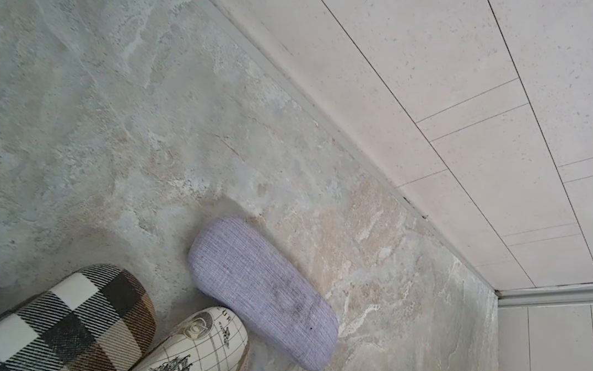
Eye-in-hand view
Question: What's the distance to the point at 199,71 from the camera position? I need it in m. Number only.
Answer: 0.339

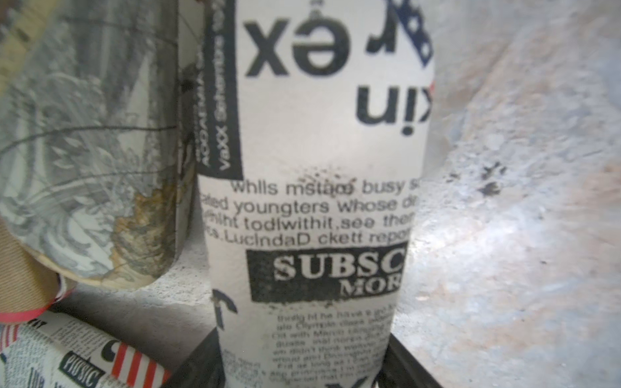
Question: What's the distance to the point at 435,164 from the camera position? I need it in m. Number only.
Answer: 0.080

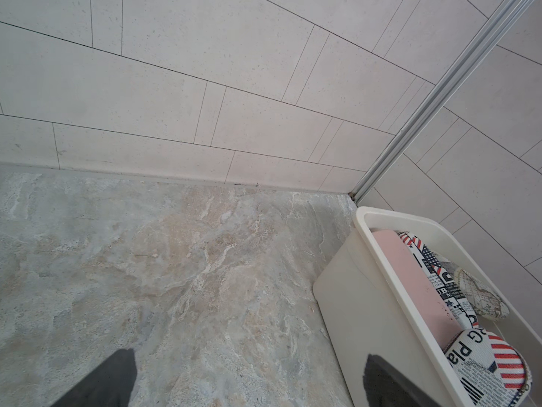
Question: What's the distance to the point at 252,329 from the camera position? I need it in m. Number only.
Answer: 0.366

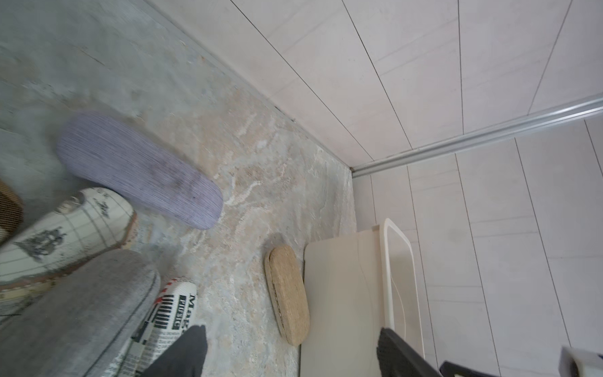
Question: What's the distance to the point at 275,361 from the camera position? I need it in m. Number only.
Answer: 0.340

